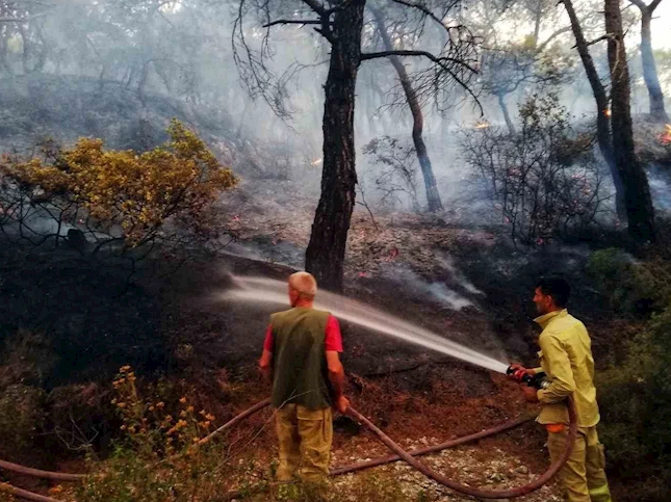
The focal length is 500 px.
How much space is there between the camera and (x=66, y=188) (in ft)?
25.1

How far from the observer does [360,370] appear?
21.6 ft

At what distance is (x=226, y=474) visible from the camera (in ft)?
10.2

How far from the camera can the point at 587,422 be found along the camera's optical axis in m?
3.84

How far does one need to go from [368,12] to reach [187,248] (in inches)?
500

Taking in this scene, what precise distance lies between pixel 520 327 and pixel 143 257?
594 centimetres

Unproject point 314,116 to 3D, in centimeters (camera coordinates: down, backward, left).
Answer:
(-1001, -3750, 158)

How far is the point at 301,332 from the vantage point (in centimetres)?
383

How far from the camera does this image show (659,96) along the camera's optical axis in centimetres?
1751

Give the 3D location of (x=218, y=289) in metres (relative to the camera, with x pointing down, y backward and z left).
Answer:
(0.60, -7.86, 1.84)

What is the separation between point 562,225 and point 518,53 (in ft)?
27.2

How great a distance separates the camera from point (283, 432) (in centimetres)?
405

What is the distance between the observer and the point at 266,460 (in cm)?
499

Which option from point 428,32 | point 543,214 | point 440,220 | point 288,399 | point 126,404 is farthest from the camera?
point 428,32

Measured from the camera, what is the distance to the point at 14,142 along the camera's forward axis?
17131mm

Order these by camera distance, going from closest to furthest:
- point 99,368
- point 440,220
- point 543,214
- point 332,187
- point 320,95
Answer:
1. point 99,368
2. point 332,187
3. point 543,214
4. point 440,220
5. point 320,95

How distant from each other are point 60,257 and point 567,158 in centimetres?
991

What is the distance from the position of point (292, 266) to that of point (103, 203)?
3591 millimetres

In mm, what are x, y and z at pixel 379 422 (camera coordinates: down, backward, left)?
(1987, -5858, -501)

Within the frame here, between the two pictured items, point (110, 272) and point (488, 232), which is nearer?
point (110, 272)

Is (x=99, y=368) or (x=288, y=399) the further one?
(x=99, y=368)

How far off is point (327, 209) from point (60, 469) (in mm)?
4469

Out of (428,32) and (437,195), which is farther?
(428,32)
